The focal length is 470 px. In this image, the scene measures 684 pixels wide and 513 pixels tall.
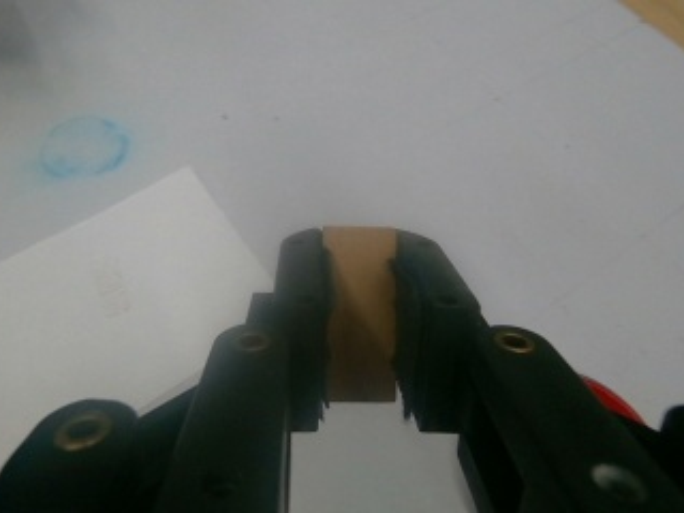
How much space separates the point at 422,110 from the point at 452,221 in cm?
8.1

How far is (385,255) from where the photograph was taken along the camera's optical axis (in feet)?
0.330

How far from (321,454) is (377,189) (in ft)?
0.466

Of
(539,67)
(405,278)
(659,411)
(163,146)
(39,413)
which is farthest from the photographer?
(539,67)

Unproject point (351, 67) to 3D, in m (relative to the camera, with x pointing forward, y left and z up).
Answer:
(0.305, -0.006, 0.124)

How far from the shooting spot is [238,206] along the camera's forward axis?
25.1 cm

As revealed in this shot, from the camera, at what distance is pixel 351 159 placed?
0.892ft

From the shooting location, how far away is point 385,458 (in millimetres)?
202

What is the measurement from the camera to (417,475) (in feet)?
0.659

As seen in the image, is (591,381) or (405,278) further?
(591,381)

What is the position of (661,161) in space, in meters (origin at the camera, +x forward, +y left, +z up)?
(0.294, -0.196, 0.059)

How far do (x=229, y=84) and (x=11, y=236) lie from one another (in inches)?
5.98

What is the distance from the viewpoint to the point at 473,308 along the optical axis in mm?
79

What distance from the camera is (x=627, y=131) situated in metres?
0.303

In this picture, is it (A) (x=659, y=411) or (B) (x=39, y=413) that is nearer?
(B) (x=39, y=413)

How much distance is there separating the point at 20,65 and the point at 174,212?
0.154 m

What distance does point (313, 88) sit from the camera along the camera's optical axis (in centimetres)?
29.4

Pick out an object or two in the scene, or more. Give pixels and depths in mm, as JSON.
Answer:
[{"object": "small tan block", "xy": [362, 308], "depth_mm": 96}, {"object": "sheet", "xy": [80, 321], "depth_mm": 214}]
